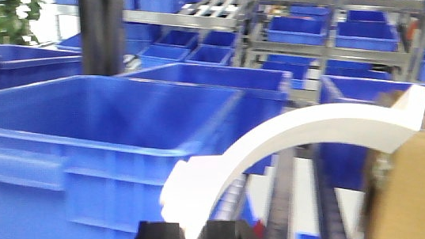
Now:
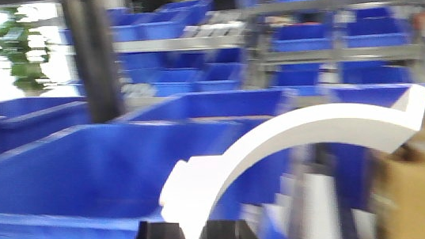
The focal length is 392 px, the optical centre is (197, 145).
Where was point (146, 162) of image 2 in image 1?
[141, 119]
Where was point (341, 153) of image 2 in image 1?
hidden
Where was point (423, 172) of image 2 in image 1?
hidden
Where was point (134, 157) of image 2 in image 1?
[131, 112]
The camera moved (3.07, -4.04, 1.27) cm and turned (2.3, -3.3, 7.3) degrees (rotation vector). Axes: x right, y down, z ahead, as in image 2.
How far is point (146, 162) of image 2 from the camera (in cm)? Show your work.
Same point in image 1: (141, 119)
Lens distortion: small
With the camera's turn undone = (141, 119) rotated by (-2.3, 3.3, -7.3) degrees = (162, 141)
Disparity in y = 141 - 162 = -21 px
Pixels from centre = 141 - 145 = -4 px
Depth = (focal length · move down - pixels from centre · move ahead) / disparity = (392 · (-4.04) - (-4) · 1.27) / (-21) = (-1583.68 - (-5.08)) / (-21) = -1578.6 / (-21) = 75.2 cm
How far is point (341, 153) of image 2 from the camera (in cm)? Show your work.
Same point in image 1: hidden, so can't triangulate
Depth by eye ≈ 71.0 cm
